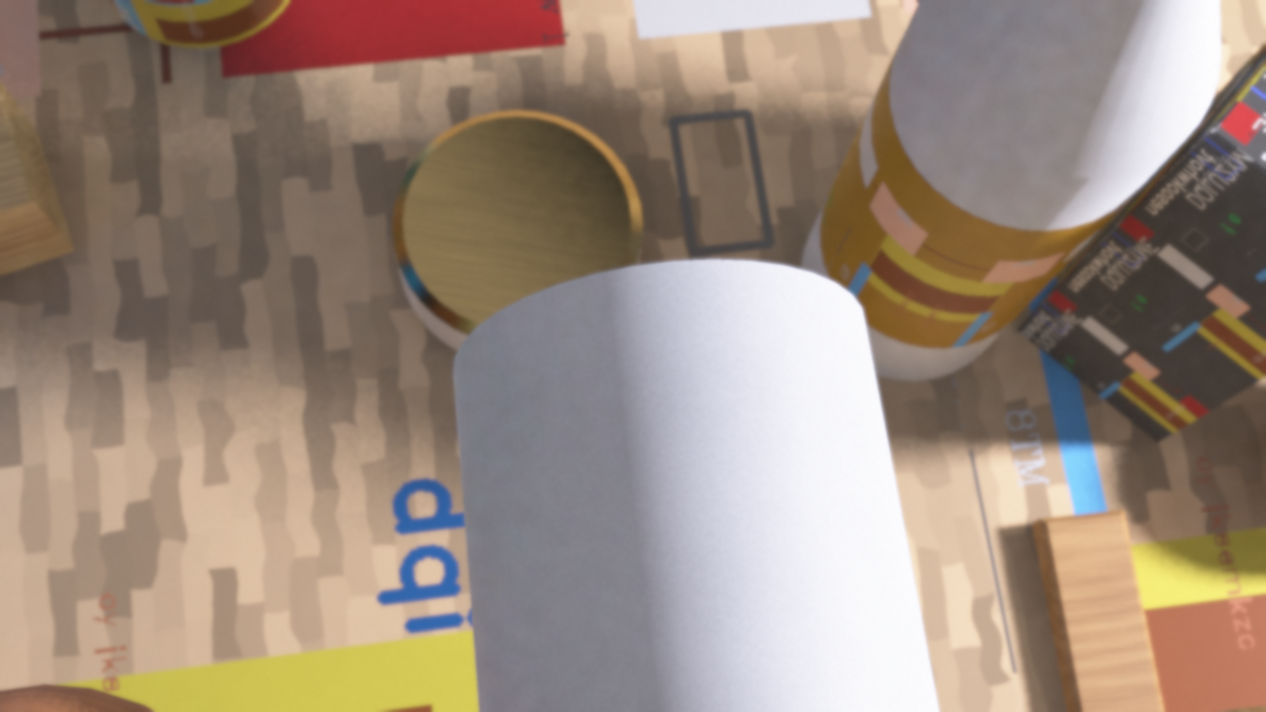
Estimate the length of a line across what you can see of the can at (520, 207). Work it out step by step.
Real size ≈ 8.3 cm
Edges: (398, 265), (618, 161)
Apparent size = √((618 - 398)² + (265 - 161)²) = 243 px
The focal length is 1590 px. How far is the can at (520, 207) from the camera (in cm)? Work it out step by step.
Depth = focal length × real size / apparent size = 1590 × 8.3 / 243 = 54.3 cm
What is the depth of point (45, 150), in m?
0.570
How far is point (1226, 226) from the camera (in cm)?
43.4
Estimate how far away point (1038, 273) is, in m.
0.461
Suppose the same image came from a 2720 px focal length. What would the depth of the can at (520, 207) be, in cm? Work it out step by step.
Depth = focal length × real size / apparent size = 2720 × 8.3 / 243 = 92.9 cm
